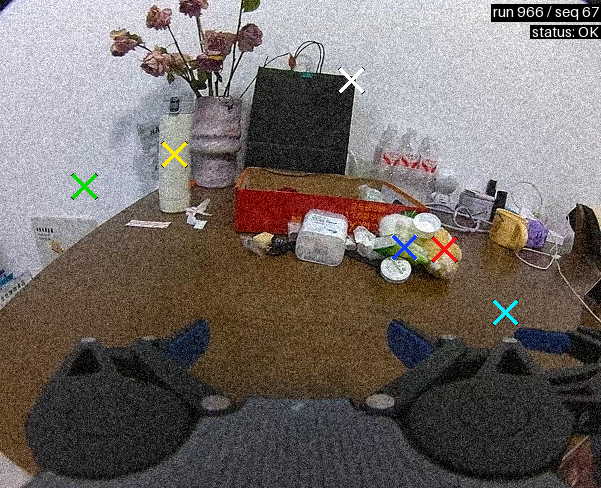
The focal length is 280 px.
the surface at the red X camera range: 35 centimetres
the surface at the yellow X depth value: 45 centimetres
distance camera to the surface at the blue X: 35 centimetres
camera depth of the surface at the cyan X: 30 centimetres
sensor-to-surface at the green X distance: 77 centimetres
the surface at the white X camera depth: 59 centimetres
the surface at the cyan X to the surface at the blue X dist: 17 centimetres
